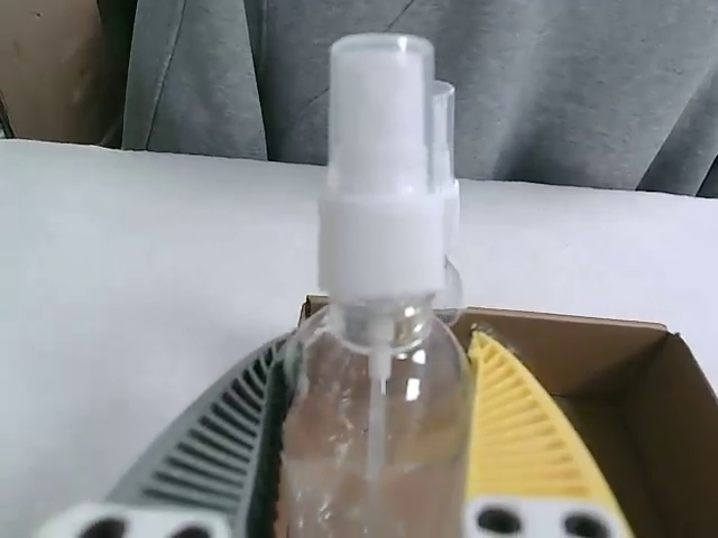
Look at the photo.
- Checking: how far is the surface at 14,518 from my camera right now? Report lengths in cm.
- I'd estimate 19.2 centimetres.
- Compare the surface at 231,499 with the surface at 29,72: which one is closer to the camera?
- The surface at 231,499 sits closer.
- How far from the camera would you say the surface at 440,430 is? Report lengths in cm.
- 10.2 centimetres, roughly.
